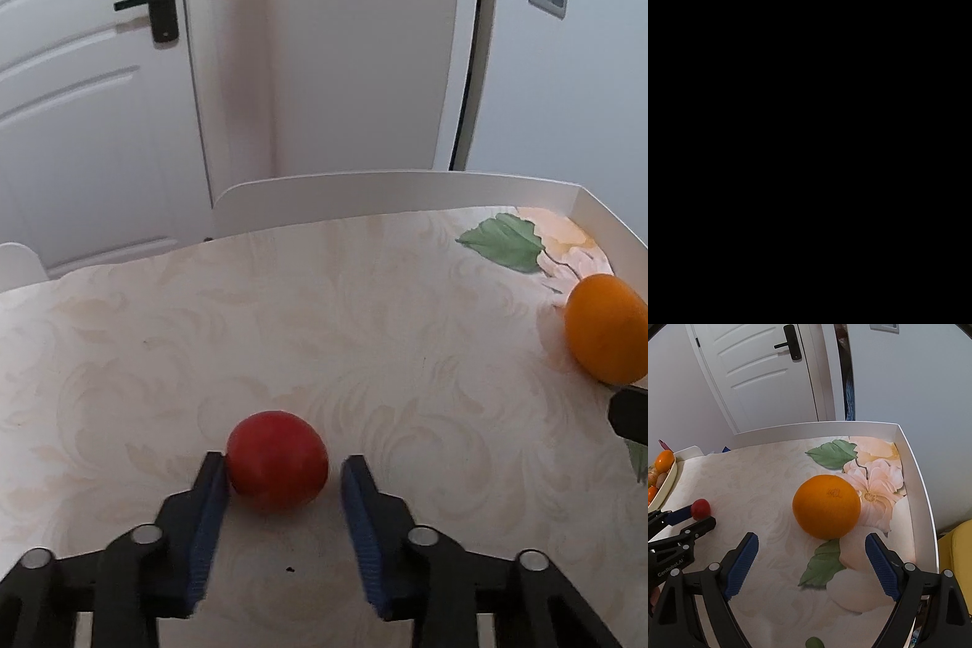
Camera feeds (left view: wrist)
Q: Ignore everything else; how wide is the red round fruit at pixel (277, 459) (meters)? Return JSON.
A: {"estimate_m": 0.031}
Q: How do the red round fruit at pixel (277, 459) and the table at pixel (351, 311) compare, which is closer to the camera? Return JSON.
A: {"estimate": "red round fruit"}
